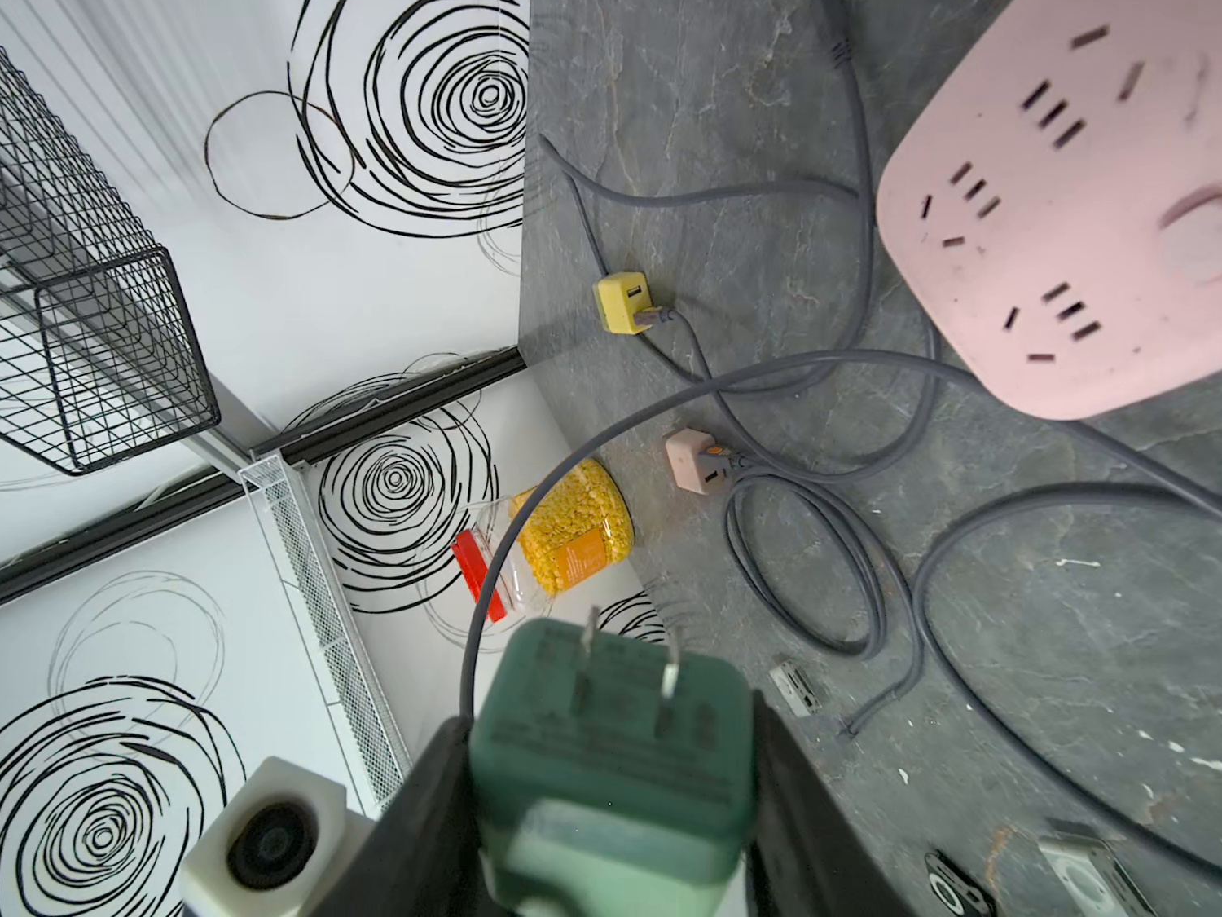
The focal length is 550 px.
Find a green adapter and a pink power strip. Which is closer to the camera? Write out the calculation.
Green adapter: pixel (616, 725), depth ≈ 8.1 cm
Pink power strip: pixel (1142, 185), depth ≈ 12.9 cm
Depths: 8.1 < 12.9
Answer: green adapter
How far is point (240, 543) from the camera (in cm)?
75.8
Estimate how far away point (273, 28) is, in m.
0.387
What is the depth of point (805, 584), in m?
0.386
